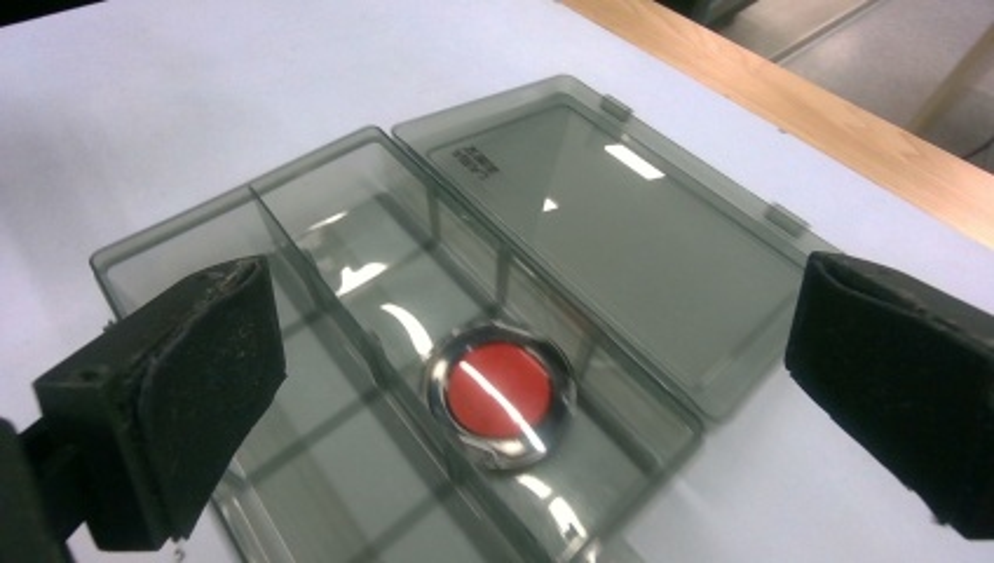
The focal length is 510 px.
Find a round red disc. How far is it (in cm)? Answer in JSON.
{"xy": [498, 392], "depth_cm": 20.3}
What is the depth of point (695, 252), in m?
0.25
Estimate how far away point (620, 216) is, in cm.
26.7
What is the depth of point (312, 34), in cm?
37.1
